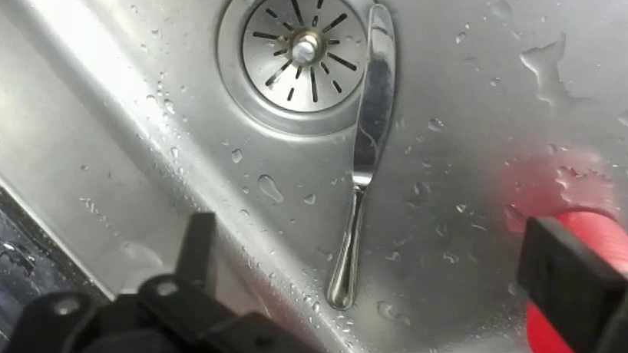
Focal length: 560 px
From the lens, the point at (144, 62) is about 37 cm away.
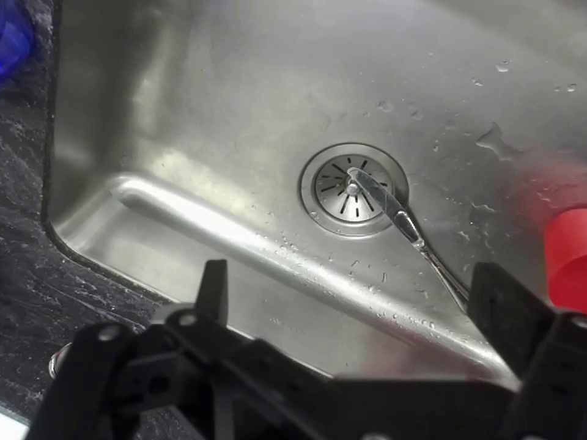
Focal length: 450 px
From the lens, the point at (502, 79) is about 39 cm away.
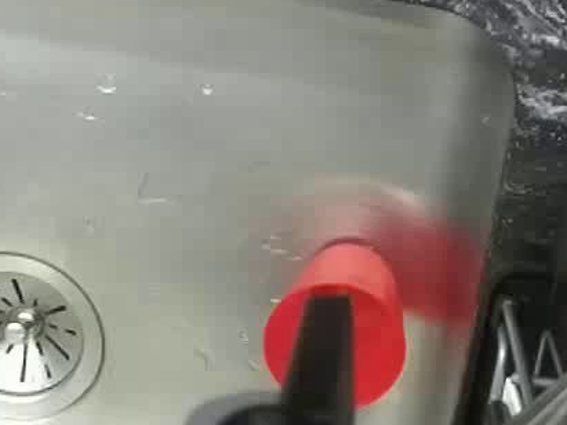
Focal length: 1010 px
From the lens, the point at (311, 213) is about 61 cm away.
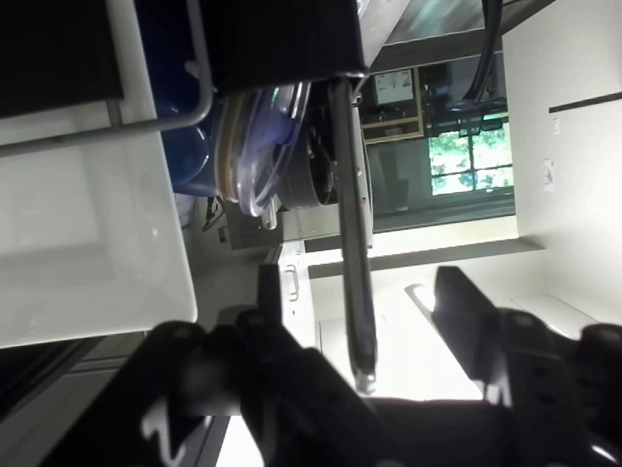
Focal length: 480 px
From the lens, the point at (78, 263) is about 20 cm away.
